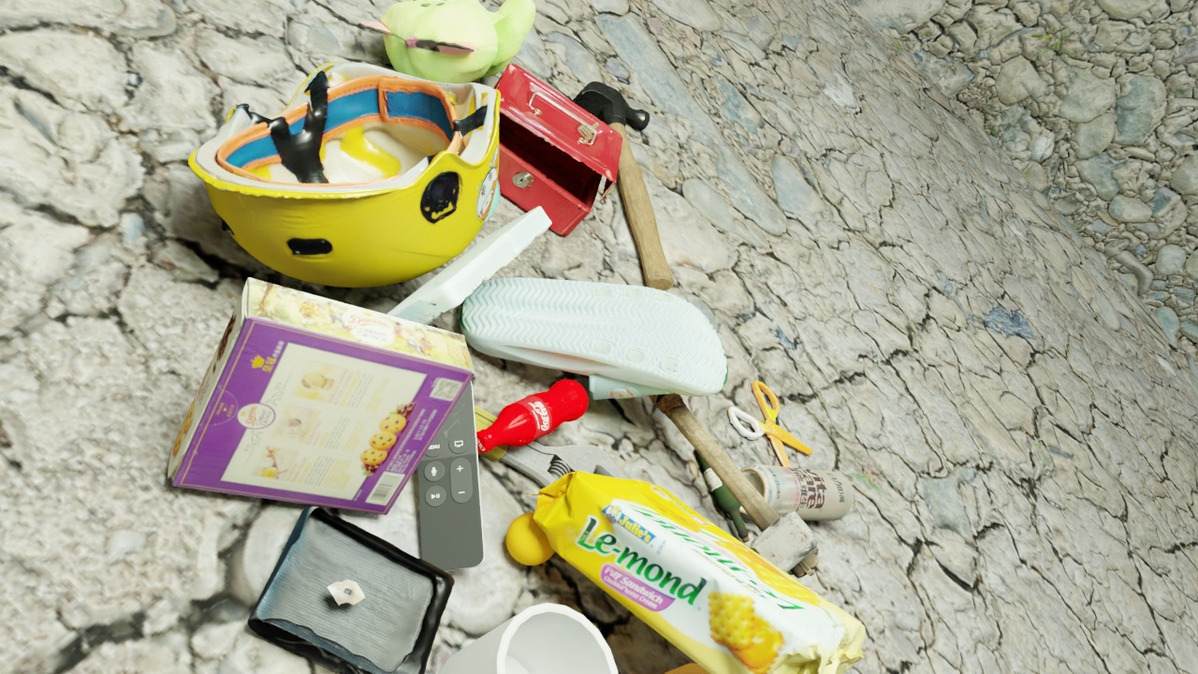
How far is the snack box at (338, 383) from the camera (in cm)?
55.3
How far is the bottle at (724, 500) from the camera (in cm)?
84.3
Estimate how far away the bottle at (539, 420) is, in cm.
70.4
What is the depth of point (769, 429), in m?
0.950
